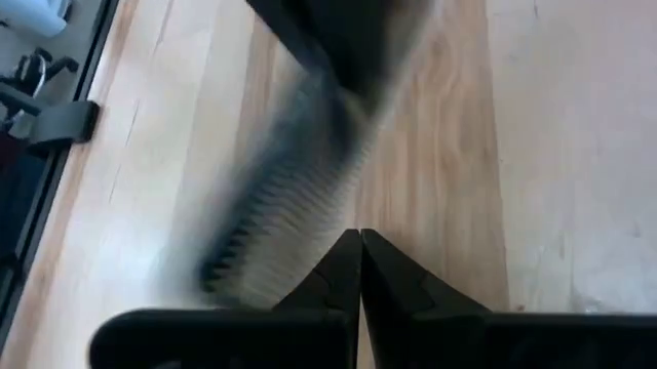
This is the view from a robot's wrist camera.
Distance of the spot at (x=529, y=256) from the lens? 87 millimeters
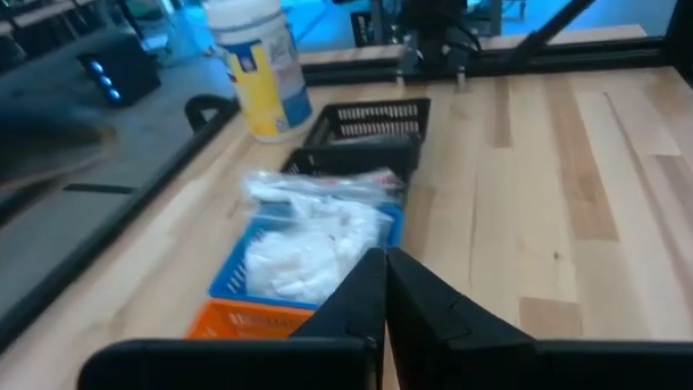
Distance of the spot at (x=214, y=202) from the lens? 522 millimeters
